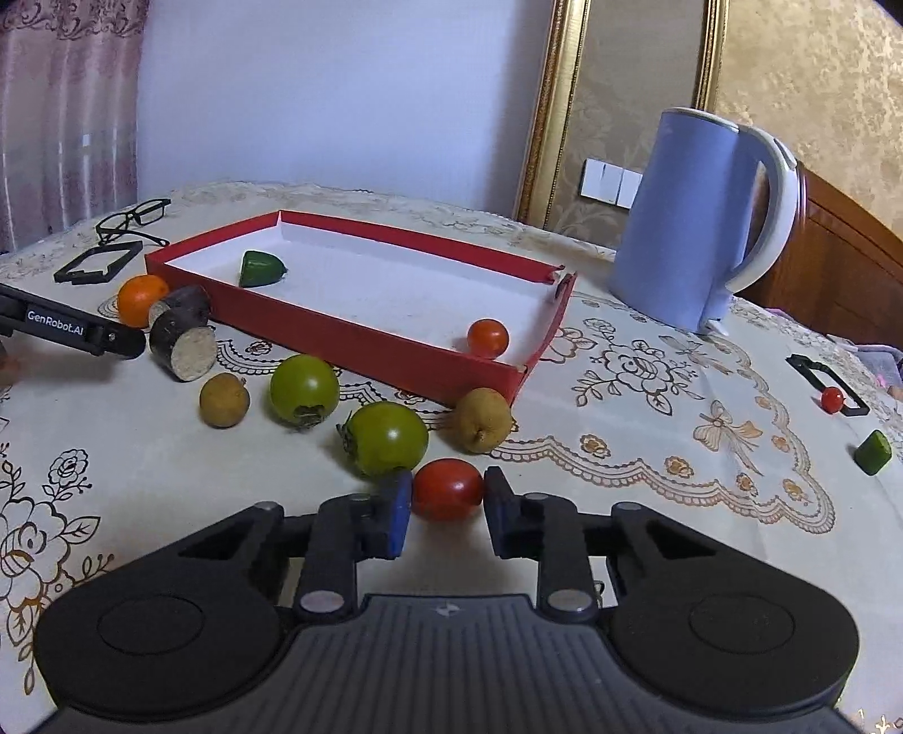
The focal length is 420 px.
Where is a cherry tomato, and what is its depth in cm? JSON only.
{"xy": [487, 338], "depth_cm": 25.7}
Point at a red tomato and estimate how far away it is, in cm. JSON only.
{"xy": [447, 489], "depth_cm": 14.7}
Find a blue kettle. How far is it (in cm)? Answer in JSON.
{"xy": [700, 226], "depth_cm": 33.9}
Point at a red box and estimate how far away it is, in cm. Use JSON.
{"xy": [362, 350], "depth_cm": 22.5}
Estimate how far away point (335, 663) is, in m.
0.043
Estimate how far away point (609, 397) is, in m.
0.258
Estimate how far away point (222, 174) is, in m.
0.978
